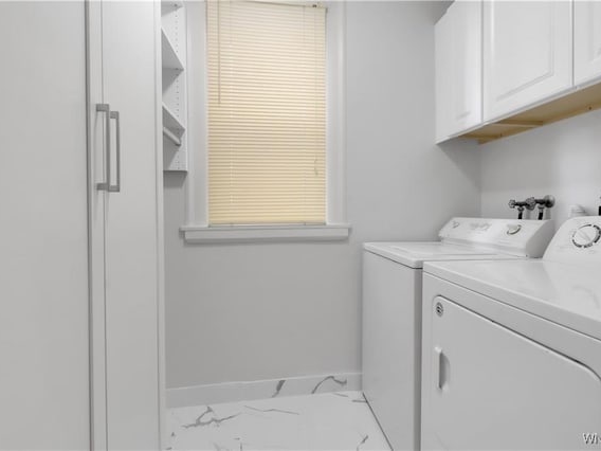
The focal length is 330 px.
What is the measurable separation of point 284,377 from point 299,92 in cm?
164

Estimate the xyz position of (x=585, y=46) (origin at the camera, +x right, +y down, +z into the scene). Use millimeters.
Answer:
(860, -541, 994)

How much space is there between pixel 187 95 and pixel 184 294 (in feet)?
3.53

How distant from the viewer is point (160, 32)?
1.25 meters

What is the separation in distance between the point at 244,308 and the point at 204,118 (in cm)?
108

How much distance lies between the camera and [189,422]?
5.55 feet

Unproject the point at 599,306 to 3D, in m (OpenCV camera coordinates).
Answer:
(0.56, 0.15, 0.62)

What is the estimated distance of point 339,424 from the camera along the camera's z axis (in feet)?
5.44

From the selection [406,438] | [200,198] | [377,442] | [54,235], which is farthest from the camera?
[200,198]

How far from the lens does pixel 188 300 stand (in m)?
1.85

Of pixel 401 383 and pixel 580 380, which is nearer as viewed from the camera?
pixel 580 380

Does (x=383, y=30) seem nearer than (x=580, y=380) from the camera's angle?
No

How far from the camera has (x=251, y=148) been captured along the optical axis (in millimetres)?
1911

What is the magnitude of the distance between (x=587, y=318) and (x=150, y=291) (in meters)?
1.21

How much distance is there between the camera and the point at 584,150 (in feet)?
4.29

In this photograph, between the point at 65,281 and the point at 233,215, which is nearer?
the point at 65,281

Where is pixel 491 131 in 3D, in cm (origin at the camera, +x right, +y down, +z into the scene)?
(100, -49, 173)

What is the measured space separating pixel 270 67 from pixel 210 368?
5.68ft

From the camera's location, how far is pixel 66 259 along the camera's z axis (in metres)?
0.62

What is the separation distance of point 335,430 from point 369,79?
1.87 m

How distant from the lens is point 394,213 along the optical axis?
1.97 metres

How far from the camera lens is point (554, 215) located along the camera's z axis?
1.44 meters

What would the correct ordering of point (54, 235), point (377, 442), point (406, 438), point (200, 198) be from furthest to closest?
point (200, 198) → point (377, 442) → point (406, 438) → point (54, 235)
